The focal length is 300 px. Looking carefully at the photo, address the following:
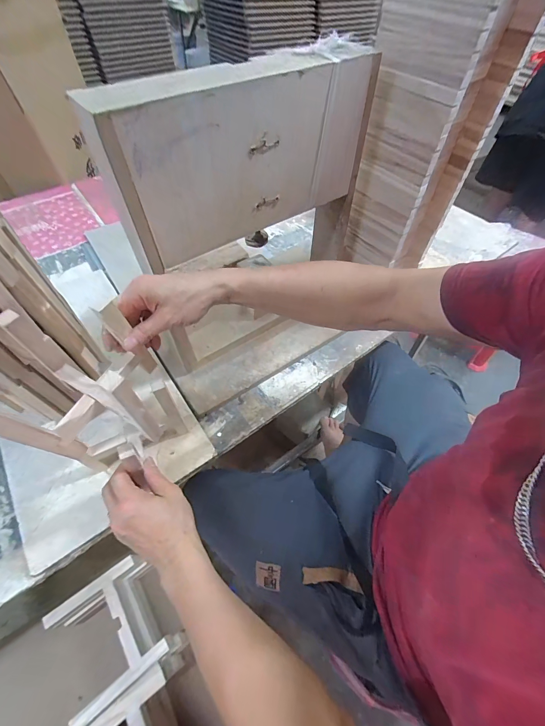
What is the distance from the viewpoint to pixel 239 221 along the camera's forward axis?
0.442 metres

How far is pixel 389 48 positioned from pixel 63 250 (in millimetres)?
846

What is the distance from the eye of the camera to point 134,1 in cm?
134.3

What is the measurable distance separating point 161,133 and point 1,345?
11.34 inches

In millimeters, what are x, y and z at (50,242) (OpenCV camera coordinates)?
(-616, -334, 844)

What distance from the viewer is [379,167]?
53.1 cm

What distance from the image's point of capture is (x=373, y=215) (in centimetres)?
59.3

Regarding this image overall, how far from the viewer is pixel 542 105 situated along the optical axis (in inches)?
38.86

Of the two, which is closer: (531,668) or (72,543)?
(531,668)

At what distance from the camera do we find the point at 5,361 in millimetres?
362

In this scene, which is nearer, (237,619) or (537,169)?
(237,619)

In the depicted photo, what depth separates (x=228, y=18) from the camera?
4.995ft

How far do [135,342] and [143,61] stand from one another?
76.82 inches

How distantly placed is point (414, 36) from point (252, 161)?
0.864ft

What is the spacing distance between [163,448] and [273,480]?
20.0 centimetres

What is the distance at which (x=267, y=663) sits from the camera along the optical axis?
296 millimetres

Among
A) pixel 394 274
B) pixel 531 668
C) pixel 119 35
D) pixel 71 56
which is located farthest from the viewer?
pixel 119 35

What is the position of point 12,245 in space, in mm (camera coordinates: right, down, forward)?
(-278, -126, 325)

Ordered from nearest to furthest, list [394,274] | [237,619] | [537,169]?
[237,619] → [394,274] → [537,169]

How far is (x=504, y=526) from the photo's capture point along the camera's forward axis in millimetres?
189

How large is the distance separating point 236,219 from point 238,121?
11.2 cm

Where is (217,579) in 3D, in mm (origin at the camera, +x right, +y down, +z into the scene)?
(-63, 246, 347)

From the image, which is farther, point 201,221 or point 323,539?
point 323,539
